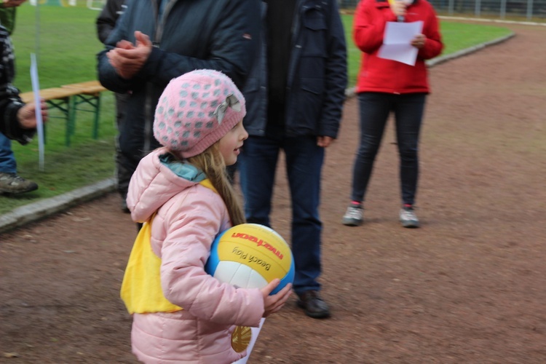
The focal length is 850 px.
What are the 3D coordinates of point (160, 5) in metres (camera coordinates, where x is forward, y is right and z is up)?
(3.83, -0.50, 0.79)

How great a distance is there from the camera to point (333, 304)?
5324mm

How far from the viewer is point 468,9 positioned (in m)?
42.7

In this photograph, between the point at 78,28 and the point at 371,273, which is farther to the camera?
the point at 78,28

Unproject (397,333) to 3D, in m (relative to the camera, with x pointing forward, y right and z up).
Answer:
(4.89, 0.71, -0.87)

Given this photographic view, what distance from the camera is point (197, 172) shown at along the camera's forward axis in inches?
116

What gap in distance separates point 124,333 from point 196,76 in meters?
2.25

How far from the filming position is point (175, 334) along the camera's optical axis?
2961 mm

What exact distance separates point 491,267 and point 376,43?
1955 millimetres

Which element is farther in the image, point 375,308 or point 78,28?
point 78,28

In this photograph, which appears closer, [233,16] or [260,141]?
[233,16]

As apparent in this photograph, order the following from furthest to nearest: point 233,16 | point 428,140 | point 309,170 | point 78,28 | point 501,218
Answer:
1. point 78,28
2. point 428,140
3. point 501,218
4. point 309,170
5. point 233,16

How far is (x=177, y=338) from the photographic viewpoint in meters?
2.96

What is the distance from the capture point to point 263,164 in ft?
16.6

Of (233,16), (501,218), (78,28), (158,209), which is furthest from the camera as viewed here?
(78,28)

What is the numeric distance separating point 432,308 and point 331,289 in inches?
26.6

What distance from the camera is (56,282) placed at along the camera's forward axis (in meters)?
5.53

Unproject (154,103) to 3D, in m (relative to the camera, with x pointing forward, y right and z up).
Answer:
(3.91, -0.54, 0.36)

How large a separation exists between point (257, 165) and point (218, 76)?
6.80ft

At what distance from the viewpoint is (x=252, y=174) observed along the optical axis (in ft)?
16.6

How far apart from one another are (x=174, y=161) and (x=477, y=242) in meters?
4.28

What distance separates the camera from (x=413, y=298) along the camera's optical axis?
5.46 metres

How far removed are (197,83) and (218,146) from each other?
10.0 inches
